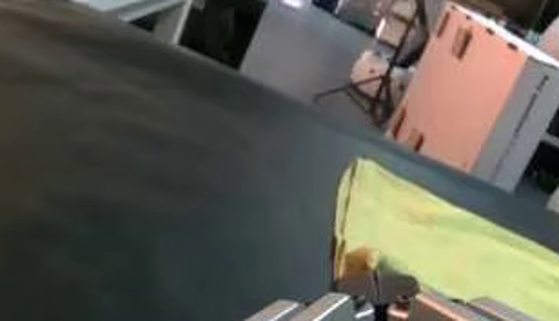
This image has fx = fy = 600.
Operator: What distance is the point at (x=461, y=189) from the camera at, in cm?
Robot: Looks like 53.9 cm.
Operator: i need the depth for the point at (x=68, y=311)
Use cm.
Robot: It's 24.9 cm away.
Operator: How far does the camera sit from the point at (x=454, y=97), in cm?
Robot: Estimated at 144.8 cm.
Operator: What depth would a depth sensor at the camera report for the point at (x=169, y=49), in cm?
Robot: About 56.2 cm.
Operator: I'm trying to figure out if the point at (x=200, y=200) or the point at (x=501, y=62) is closer to the camera. Which?
Robot: Looks like the point at (x=200, y=200).
